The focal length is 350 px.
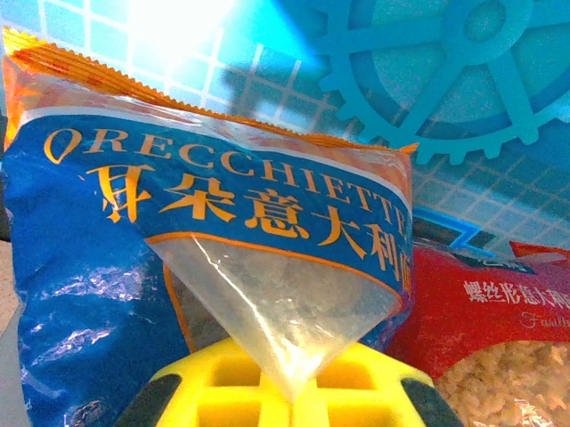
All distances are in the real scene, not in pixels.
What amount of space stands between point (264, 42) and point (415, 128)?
17.4cm

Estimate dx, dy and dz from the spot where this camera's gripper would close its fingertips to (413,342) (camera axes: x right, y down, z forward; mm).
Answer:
(63, 31, 80)

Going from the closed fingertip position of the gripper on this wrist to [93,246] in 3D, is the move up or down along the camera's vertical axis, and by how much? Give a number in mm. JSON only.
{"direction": "up", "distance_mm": 26}

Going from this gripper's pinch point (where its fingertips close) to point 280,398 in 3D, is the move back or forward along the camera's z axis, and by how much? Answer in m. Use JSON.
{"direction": "back", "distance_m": 0.037}

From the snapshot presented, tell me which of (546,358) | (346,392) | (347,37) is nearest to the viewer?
(346,392)

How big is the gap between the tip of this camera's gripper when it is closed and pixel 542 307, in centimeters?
17.1

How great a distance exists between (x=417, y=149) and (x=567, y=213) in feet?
0.716

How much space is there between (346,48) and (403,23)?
5.0cm

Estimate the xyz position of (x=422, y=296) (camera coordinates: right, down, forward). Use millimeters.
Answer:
(74, 45, 186)

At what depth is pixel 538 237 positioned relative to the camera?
1.476 feet

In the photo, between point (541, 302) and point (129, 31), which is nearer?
point (541, 302)

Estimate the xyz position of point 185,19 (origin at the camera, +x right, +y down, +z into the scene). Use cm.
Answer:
(-8.7, -16.9, 30.0)

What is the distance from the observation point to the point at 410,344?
17.4cm

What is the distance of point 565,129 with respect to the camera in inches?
13.64

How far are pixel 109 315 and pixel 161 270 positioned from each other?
0.70 inches

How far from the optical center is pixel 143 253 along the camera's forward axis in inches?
3.20

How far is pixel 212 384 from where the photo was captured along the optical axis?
6.6cm

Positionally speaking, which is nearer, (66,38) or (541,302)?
(541,302)

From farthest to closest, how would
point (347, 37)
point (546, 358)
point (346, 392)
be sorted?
point (347, 37) → point (546, 358) → point (346, 392)

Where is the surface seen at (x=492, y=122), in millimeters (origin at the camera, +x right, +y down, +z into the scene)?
(210, -92, 347)

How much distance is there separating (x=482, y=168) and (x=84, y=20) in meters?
0.425

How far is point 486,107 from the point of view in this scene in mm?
336

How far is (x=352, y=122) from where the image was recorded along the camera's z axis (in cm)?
35.7

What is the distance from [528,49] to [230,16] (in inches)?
10.26

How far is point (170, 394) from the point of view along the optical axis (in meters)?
0.057

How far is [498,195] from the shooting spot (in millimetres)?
408

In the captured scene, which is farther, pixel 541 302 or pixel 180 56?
pixel 180 56
